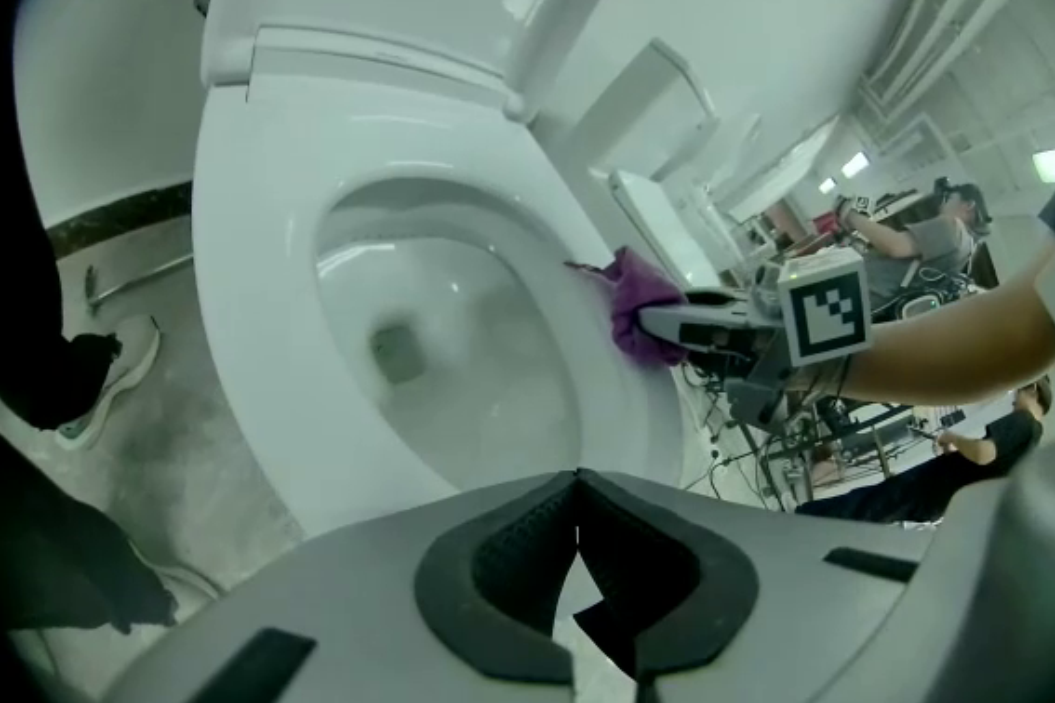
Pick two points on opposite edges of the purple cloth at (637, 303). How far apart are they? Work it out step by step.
Physical size: about 6.0 cm
Edge pixels: (613, 318), (672, 282)
Apparent size = sqrt((672 - 613)^2 + (318 - 282)^2) = 69 px
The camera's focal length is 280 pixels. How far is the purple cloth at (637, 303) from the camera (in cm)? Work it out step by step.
Distance from the camera = focal length * physical size / apparent size = 280 * 6.0 / 69 = 24.3 cm
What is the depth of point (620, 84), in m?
0.533
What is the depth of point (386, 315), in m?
0.376
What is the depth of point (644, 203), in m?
0.671
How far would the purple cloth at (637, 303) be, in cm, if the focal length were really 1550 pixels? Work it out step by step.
Distance from the camera = focal length * physical size / apparent size = 1550 * 6.0 / 69 = 134.8 cm
